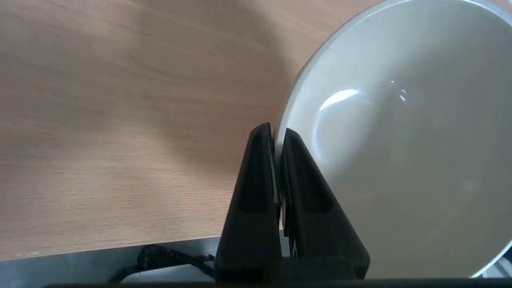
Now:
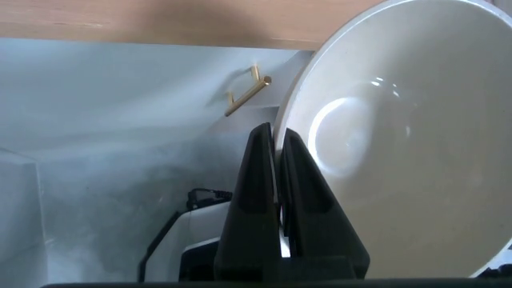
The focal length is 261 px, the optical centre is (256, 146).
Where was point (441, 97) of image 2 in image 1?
out of view
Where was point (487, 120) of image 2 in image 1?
out of view
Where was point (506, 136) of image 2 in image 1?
out of view
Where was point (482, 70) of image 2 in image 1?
out of view
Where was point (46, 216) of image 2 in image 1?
out of view
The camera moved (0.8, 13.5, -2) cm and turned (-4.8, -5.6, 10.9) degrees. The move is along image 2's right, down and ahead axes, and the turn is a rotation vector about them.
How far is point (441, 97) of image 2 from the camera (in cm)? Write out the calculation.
Same point in image 1: out of view, so can't triangulate
Depth by eye ≈ 16.7 cm
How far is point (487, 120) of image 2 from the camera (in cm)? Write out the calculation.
Same point in image 1: out of view, so can't triangulate
Depth by eye ≈ 15.9 cm
